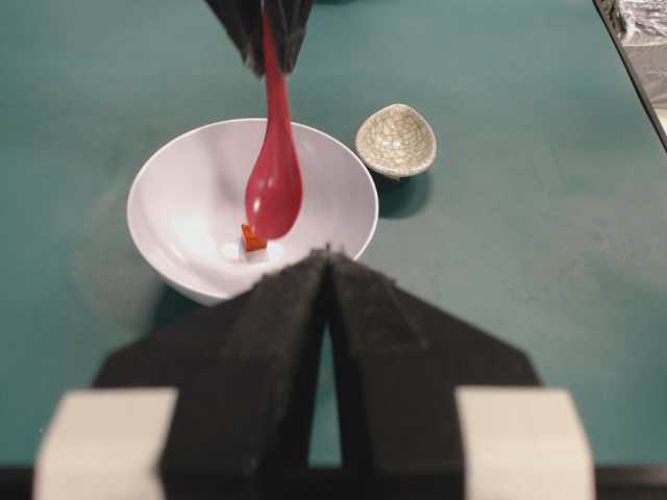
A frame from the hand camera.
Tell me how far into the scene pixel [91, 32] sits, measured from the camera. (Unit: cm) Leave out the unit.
50.1
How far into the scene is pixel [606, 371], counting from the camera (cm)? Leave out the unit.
33.0
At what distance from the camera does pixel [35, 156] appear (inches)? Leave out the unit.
16.1
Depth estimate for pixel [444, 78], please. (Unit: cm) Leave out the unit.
48.8
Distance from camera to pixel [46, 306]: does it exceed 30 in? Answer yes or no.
no
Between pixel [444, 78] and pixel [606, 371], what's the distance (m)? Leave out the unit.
0.250
